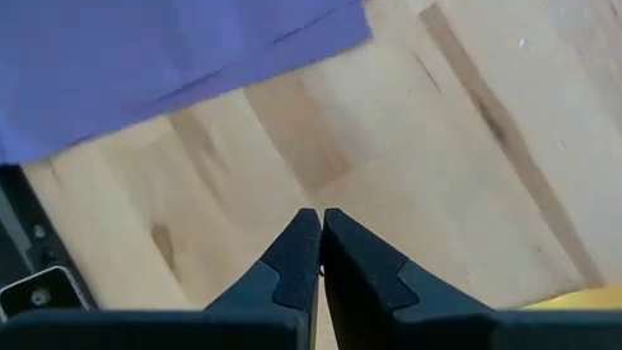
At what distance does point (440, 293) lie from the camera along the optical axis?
6.5cm

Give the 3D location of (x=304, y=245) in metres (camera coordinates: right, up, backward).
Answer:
(-0.001, -0.014, -0.081)

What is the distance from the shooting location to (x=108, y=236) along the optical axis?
0.230m

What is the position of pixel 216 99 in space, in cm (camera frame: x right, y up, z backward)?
(-5.0, 4.0, -21.3)

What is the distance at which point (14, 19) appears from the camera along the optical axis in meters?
0.227

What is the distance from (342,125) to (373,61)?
0.034 metres

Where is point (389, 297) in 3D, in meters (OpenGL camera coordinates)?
(0.012, -0.018, -0.064)

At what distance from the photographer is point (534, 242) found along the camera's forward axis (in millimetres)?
196

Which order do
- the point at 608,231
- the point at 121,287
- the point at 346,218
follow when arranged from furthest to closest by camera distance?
1. the point at 121,287
2. the point at 608,231
3. the point at 346,218

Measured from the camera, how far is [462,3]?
190 mm

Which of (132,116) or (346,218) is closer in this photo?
(346,218)

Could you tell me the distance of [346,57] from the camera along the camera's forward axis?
0.201 meters

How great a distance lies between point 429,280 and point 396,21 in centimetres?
15.7

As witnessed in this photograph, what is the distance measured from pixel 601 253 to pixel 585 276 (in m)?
0.012

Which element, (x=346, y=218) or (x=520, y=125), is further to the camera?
(x=520, y=125)

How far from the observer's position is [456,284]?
8.00 inches

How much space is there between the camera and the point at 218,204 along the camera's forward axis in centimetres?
21.8

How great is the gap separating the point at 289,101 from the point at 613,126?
0.477 ft

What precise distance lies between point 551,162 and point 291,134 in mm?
120

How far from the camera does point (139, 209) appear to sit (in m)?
0.226

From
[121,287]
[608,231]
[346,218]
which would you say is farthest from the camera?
[121,287]

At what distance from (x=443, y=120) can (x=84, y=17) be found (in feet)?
0.661
